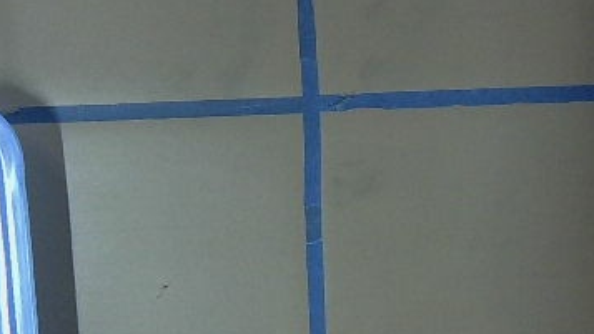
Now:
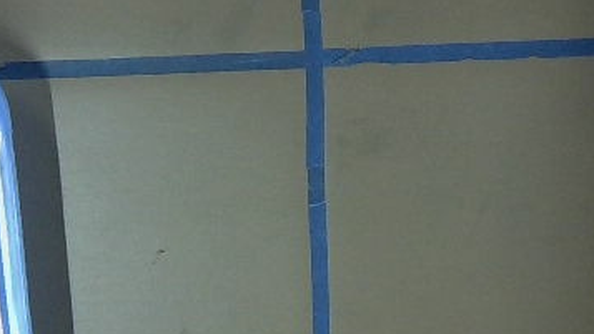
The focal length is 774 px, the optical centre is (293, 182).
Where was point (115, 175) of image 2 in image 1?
[122, 214]
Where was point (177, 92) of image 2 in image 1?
[181, 135]
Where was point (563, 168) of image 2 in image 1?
[548, 207]
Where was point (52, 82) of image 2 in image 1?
[63, 126]
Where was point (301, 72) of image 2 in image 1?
[299, 116]
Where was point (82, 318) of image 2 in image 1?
out of view
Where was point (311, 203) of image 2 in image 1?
[309, 241]
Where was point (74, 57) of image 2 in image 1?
[83, 102]
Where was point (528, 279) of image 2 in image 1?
[516, 314]
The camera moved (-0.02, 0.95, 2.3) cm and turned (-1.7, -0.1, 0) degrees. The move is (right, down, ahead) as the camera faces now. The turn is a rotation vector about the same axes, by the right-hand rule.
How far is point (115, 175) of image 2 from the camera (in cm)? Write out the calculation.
In image 1: (122, 214)
Lens distortion: small
Corrected for the turn = (122, 214) rotated by (1.7, 0.1, 0) degrees = (124, 191)
Parallax in y = 191 - 175 = 16 px
Pixels from centre = 191 - 182 = 9 px
Depth = (focal length * move down - pixels from centre * move ahead) / parallax = (774 * 0.95 - 9 * 2.3) / 16 = (735.3 - 20.7) / 16 = 714.6 / 16 = 44.7 cm
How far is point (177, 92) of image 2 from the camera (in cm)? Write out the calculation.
In image 1: (181, 135)
Lens distortion: small
Corrected for the turn = (181, 135) rotated by (1.7, 0.1, 0) degrees = (182, 112)
Parallax in y = 112 - 92 = 20 px
Pixels from centre = 112 - 182 = -70 px
Depth = (focal length * move down - pixels from centre * move ahead) / parallax = (774 * 0.95 - (-70) * 2.3) / 20 = (735.3 - (-161)) / 20 = 896.3 / 20 = 44.8 cm
